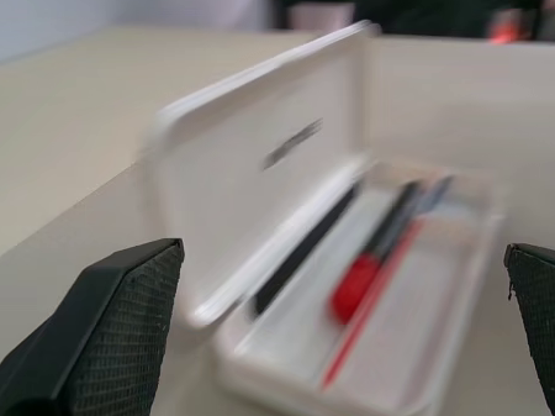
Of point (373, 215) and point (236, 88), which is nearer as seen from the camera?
point (236, 88)

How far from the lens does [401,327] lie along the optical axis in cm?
19.8

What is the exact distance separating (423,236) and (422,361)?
9.2 centimetres

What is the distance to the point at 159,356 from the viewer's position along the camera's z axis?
0.286 ft

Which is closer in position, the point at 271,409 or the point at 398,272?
the point at 271,409

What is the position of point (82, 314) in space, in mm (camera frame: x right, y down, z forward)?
(-27, 15, 67)

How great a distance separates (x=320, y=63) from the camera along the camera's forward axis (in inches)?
9.62

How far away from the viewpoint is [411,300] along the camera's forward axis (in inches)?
8.38

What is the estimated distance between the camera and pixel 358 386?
0.561 feet

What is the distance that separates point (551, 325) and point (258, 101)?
0.490ft

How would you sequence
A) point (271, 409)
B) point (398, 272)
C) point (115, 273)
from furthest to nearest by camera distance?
point (398, 272) → point (271, 409) → point (115, 273)

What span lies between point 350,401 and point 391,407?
0.049ft

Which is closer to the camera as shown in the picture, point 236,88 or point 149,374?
point 149,374

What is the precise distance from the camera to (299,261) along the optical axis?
0.25 m

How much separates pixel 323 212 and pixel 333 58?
84 millimetres

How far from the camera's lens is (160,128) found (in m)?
0.15

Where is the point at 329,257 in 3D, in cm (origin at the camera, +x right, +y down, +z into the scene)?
(2.7, 2.5, 24.6)

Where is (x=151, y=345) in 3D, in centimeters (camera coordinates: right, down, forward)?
(-2.1, 2.3, 8.3)

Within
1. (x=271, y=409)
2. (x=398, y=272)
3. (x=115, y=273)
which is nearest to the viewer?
(x=115, y=273)

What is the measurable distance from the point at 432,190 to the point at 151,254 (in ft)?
0.81

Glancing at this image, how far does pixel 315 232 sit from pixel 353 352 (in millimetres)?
87

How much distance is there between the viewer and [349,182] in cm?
30.7

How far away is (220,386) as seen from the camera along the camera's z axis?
0.18 metres
